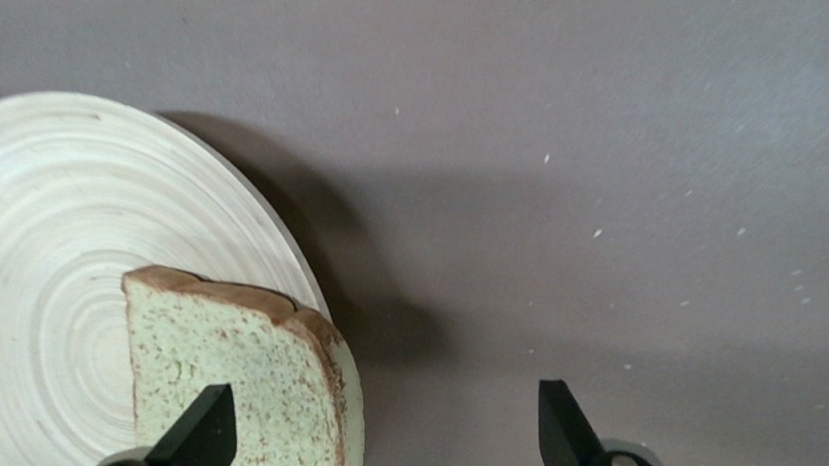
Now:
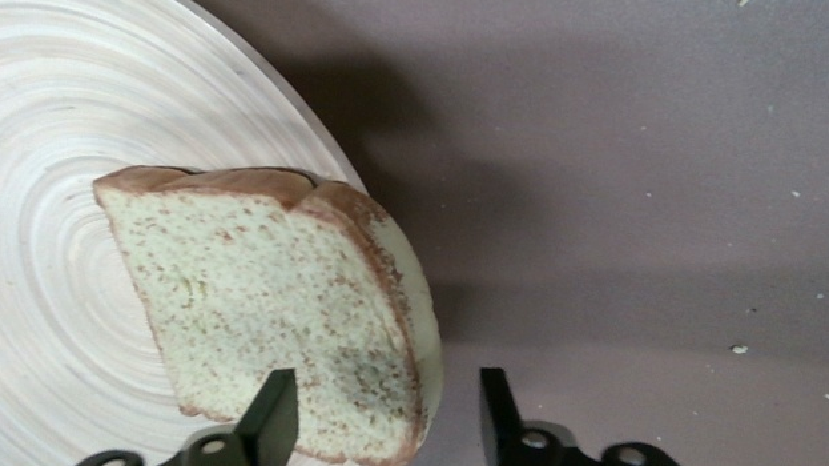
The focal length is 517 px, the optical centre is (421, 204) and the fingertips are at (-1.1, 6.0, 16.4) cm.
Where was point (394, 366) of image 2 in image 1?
[328, 451]
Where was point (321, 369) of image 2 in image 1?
[272, 447]
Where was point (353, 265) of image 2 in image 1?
[313, 372]
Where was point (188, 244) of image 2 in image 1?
[189, 334]
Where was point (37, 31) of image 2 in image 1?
[117, 161]
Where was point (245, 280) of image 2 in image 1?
[229, 369]
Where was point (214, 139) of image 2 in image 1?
[227, 259]
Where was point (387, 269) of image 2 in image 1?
[336, 378]
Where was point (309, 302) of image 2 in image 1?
[275, 394]
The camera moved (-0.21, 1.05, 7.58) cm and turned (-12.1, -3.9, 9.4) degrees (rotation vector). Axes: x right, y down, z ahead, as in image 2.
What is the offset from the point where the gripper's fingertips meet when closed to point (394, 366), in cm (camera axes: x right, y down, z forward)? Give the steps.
Same point in image 1: (328, 451)
Lens distortion: small, but the shift is too small to rely on once the turn is undone
Estimated depth ≈ 16.1 cm
Right of the camera = (x − centre x) × depth ÷ focal length = (394 − 421) × 16.1 ÷ 517 = -0.8 cm
Down from the camera = (y − centre y) × depth ÷ focal length = (366 − 204) × 16.1 ÷ 517 = 5.0 cm
Offset = (right, down, depth) − fingertips = (-0.8, 5.0, 16.1) − (-1.1, 6.0, 16.4) = (0.3, -1.0, -0.3) cm
Between the fingers? yes
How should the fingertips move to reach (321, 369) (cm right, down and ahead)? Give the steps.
Same point in image 1: (272, 447)
Lens distortion: small, but the shift is too small to rely on once the turn is undone
Estimated depth ≈ 17.8 cm
Right of the camera = (x − centre x) × depth ÷ focal length = (321 − 421) × 17.8 ÷ 517 = -3.4 cm
Down from the camera = (y − centre y) × depth ÷ focal length = (369 − 204) × 17.8 ÷ 517 = 5.7 cm
Offset = (right, down, depth) − fingertips = (-3.4, 5.7, 17.8) − (-1.1, 6.0, 16.4) = (-2.3, -0.3, 1.4) cm
Between the fingers? maybe
